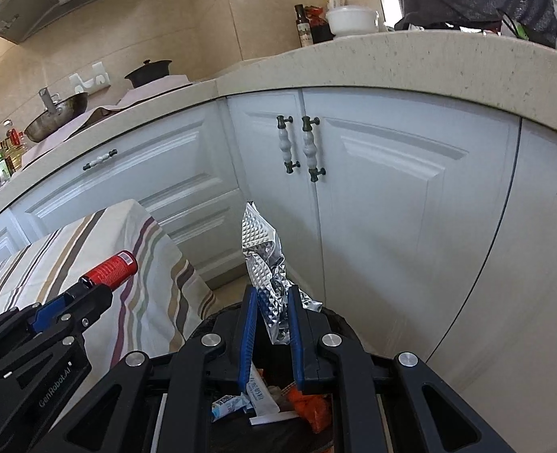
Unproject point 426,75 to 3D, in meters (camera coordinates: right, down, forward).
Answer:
(0.132, -0.135, 0.161)

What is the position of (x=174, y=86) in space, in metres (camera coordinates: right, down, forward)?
(-0.340, -0.463, 0.674)

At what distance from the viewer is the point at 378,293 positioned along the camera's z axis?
0.43m

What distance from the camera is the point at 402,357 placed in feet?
0.21

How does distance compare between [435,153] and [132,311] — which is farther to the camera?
[132,311]

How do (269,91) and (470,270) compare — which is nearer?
(470,270)

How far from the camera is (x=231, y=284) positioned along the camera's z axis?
1.01m

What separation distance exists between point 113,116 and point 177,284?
486mm

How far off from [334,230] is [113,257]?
399 millimetres

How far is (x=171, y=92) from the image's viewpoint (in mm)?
578

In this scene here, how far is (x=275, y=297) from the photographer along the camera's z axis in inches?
4.73

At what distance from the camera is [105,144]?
0.55 metres

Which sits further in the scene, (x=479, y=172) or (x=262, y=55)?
(x=262, y=55)

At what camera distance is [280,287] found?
0.12 meters

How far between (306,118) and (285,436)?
48.2 cm

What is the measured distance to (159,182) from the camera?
0.69m

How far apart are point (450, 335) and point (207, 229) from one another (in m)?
0.78
